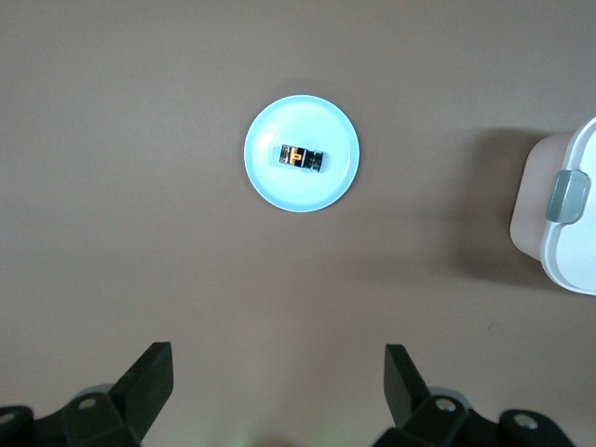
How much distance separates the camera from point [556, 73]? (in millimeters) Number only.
563
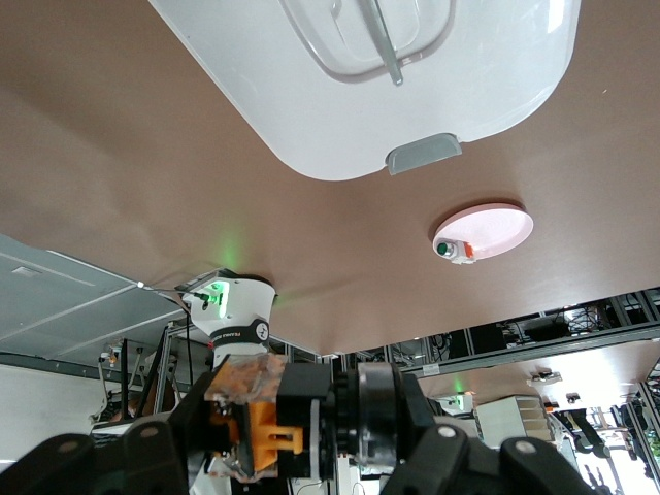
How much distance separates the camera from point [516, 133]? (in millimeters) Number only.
550
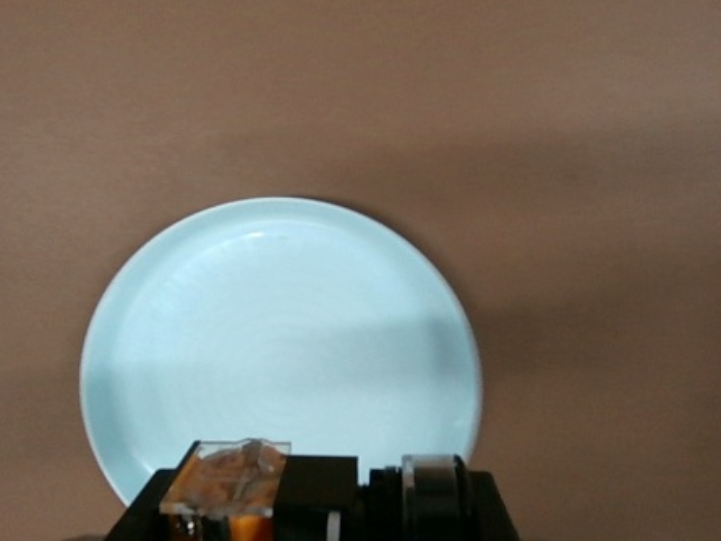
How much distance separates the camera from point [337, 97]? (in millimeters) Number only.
291
